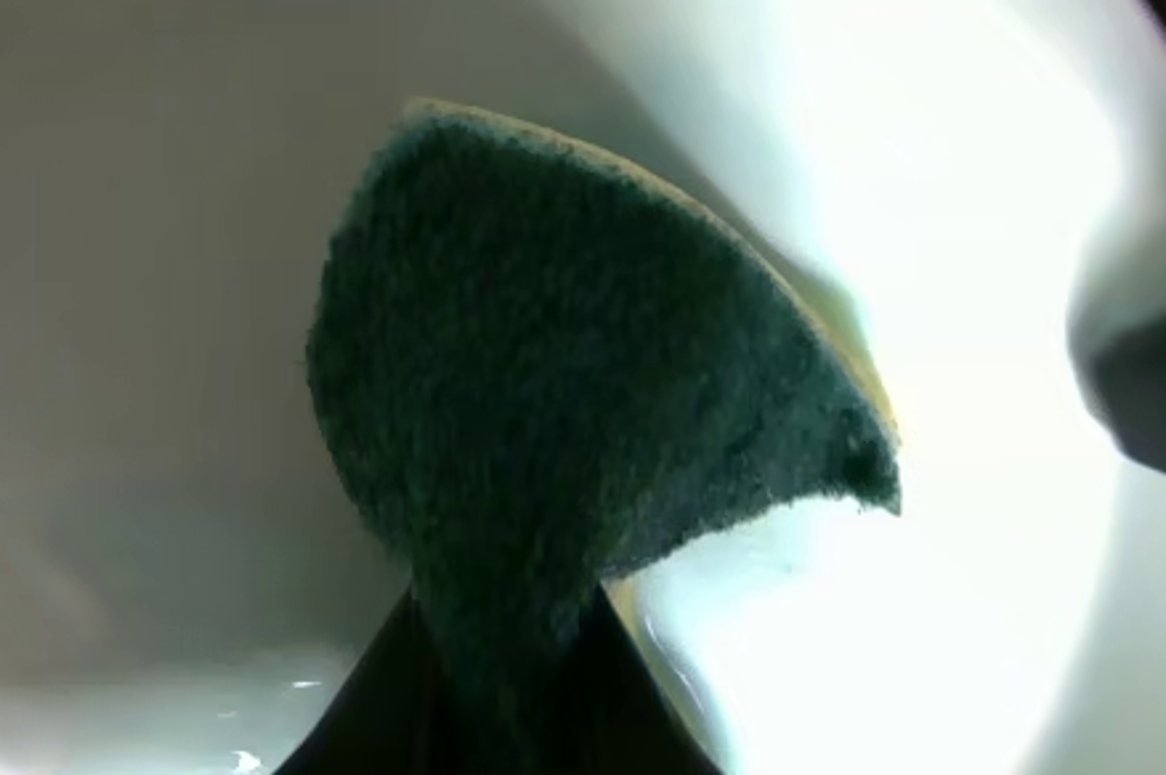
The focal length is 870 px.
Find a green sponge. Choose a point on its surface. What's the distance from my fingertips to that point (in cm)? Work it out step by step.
Where the fingertips would meet: at (493, 619), depth ≈ 9.5 cm
Green sponge: at (585, 391), depth ≈ 8.4 cm
Forward = object depth - fingertip depth = 8.4 - 9.5 = -1.1 cm
Right of the fingertips ≈ 0.9 cm
Down from the fingertips ≈ -2.6 cm
Straight-line distance = sqrt(forward^2 + right^2 + down^2) = sqrt((-1.1)^2 + 0.9^2 + (-2.6)^2) = 3.0 cm
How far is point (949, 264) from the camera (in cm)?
10.3
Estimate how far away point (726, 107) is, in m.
0.096
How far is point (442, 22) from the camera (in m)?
0.090
